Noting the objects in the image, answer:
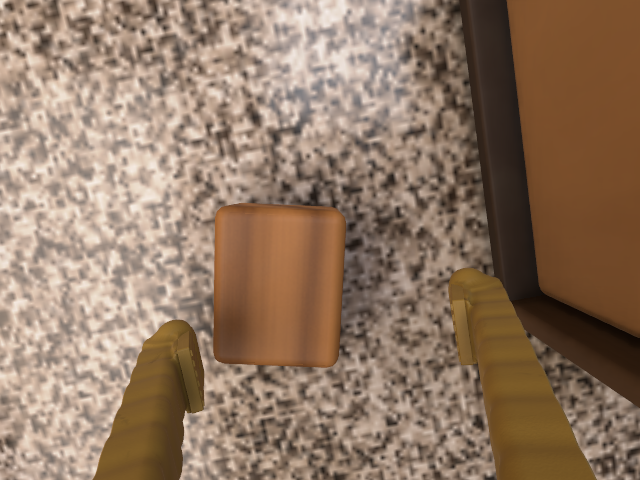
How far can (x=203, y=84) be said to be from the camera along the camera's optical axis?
0.930 ft

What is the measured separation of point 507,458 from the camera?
0.287 ft

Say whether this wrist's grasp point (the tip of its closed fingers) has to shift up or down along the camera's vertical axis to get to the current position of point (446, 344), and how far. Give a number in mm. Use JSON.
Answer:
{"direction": "down", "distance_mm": 31}

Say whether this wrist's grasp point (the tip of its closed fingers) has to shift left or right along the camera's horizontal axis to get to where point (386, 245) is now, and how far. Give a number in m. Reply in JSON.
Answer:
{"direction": "right", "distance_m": 0.047}

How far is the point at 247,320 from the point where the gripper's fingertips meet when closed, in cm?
4.9

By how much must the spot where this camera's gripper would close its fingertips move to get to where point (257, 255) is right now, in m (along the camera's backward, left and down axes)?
(-0.010, 0.040, -0.041)

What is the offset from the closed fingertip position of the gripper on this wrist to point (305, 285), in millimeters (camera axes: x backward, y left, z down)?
(-13, 11, -22)

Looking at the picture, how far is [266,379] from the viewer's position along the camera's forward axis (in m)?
0.312

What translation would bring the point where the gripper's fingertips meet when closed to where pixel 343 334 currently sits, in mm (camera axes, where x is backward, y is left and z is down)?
(-80, -15, 23)

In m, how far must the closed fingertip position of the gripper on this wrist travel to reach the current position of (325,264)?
0.037

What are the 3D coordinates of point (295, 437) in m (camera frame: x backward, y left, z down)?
(-0.318, 0.019, 0.157)

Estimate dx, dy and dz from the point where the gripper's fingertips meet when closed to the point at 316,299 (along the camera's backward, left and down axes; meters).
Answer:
(-0.014, 0.005, -0.014)

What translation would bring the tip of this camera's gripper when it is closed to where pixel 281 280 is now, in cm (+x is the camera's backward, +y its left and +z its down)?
(-1.2, 2.6, -2.5)

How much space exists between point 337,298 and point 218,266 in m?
0.074

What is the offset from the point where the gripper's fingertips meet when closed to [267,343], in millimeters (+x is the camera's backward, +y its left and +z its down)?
(-17, 35, 14)

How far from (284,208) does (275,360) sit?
0.094 meters

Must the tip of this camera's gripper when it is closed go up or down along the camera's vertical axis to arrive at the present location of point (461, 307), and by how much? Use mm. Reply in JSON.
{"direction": "up", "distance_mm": 19}

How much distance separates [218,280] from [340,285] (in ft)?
0.242

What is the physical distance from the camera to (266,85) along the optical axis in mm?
284

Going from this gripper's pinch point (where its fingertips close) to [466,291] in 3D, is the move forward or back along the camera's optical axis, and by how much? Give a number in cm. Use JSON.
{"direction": "back", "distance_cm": 3.2}
